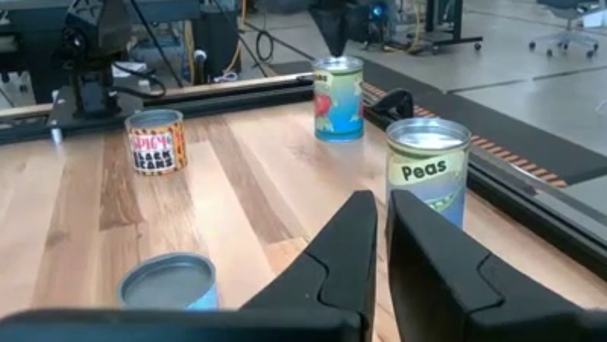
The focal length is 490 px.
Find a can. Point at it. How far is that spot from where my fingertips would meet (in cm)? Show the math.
Where the fingertips would meet: pixel (386, 215), depth ≈ 10.9 cm
Can: pixel (337, 104), depth ≈ 63.8 cm
Forward = object depth - fingertip depth = 63.8 - 10.9 = 52.9 cm
Right of the fingertips ≈ -1.2 cm
Down from the fingertips ≈ -5.3 cm
Straight-line distance = √(forward² + right² + down²) = √(52.9² + (-1.2)² + (-5.3)²) = 53.2 cm
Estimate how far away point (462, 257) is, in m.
0.073
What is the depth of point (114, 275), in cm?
39.4
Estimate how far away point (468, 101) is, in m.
3.391
